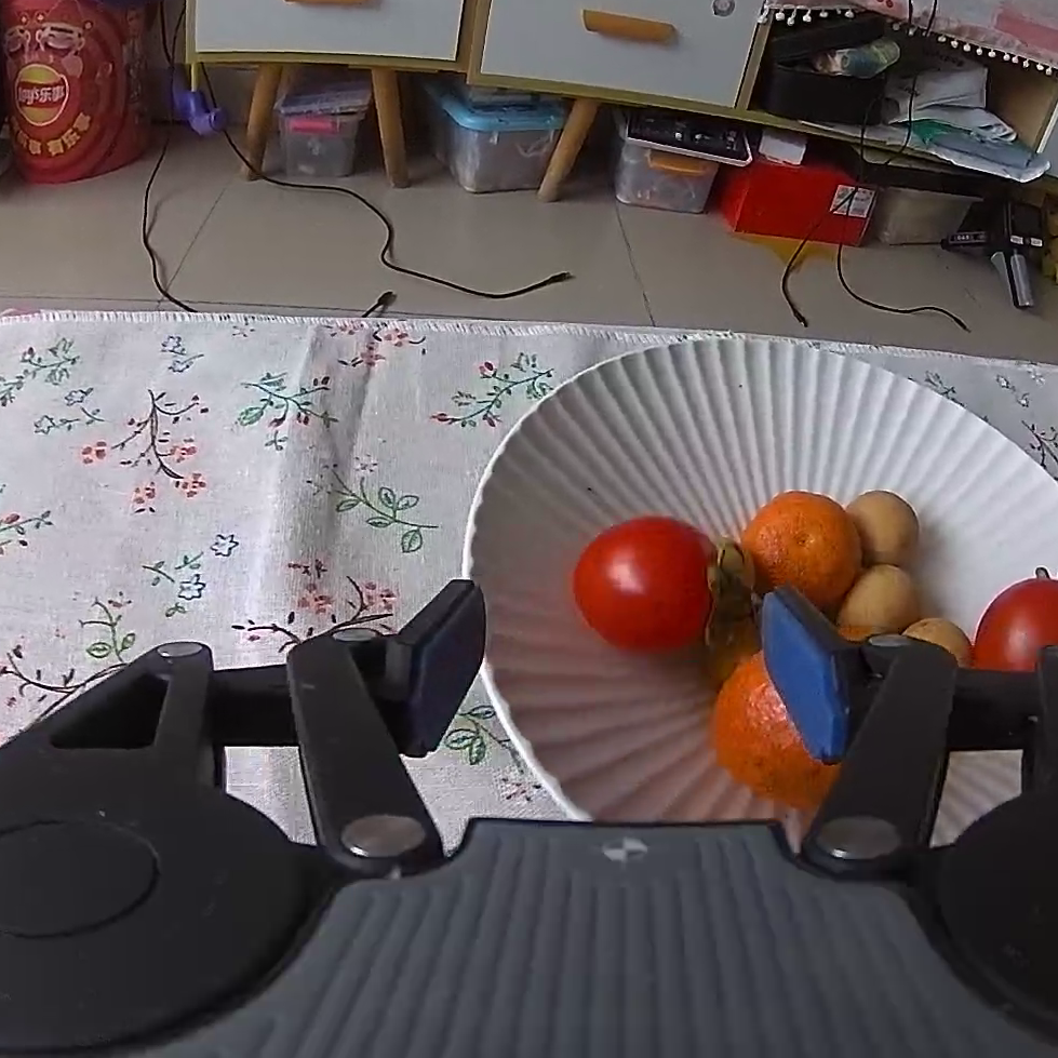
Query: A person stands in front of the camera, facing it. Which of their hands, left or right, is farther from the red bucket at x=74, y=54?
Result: left
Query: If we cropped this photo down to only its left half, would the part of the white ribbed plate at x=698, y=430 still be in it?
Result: no
